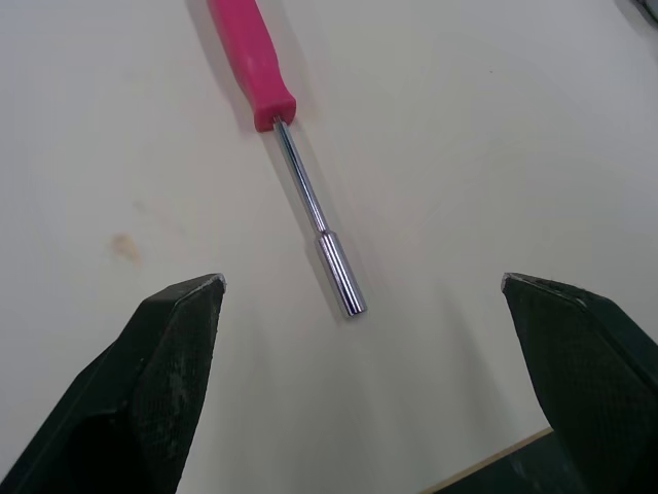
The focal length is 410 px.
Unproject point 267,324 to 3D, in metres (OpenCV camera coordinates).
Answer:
(-0.023, 0.026, 0.146)

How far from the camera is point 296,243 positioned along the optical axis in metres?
0.158

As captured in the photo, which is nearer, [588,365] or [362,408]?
[588,365]

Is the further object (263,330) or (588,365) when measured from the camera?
(263,330)

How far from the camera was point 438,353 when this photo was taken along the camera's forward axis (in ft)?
0.510

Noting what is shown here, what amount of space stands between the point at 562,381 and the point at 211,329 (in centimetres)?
7.4

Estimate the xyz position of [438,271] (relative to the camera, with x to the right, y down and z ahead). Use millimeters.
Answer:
(44, 8, 166)

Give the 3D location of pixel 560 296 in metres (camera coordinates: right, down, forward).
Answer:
(0.045, 0.009, 0.079)

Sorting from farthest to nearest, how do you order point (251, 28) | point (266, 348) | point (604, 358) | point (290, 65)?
point (290, 65) → point (251, 28) → point (266, 348) → point (604, 358)

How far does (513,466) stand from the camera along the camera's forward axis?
145 millimetres

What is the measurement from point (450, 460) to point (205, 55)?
0.195 m

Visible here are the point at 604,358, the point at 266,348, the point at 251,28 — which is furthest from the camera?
the point at 251,28

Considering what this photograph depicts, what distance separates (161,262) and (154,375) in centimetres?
9.3

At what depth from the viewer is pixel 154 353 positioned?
6.3cm

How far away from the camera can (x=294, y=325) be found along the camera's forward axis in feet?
0.485

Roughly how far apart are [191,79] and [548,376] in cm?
17.3

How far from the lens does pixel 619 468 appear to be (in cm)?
6.3

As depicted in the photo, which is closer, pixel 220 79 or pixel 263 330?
pixel 263 330

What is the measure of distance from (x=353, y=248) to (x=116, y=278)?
88 millimetres

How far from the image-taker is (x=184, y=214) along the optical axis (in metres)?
0.155

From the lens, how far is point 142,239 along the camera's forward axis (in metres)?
0.149

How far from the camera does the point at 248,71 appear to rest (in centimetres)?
16.1
